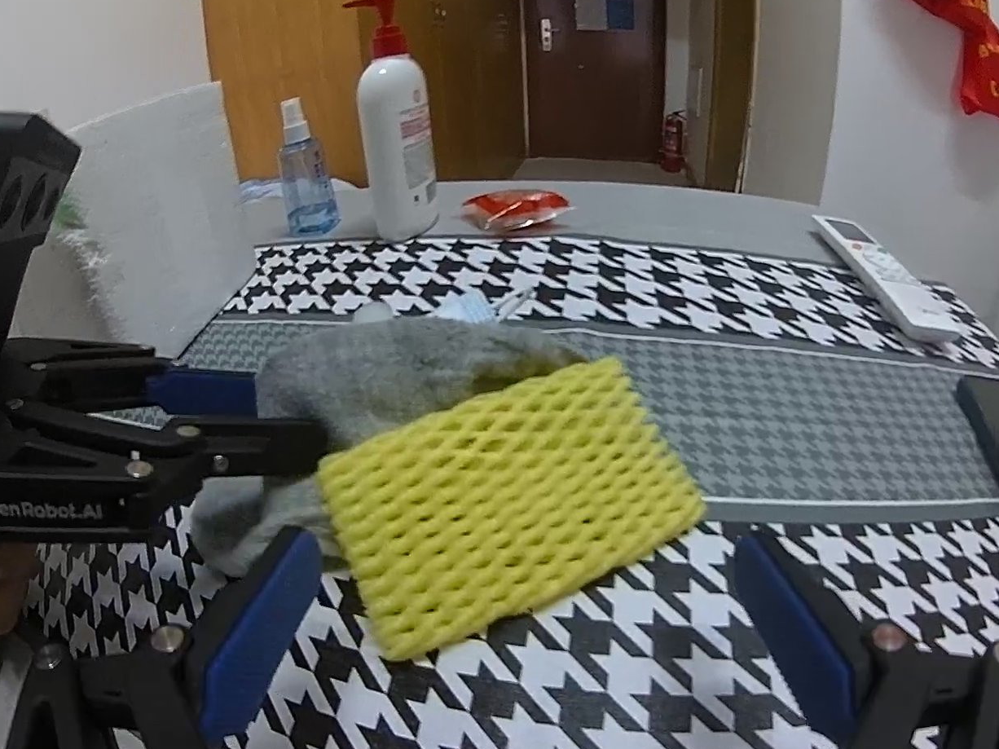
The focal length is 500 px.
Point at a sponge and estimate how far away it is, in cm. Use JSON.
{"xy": [481, 511], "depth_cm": 14.5}
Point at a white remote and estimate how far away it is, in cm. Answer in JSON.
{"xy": [916, 309], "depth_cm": 24.5}
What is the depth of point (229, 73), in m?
1.17
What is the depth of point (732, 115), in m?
2.22
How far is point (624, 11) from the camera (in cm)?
277.7
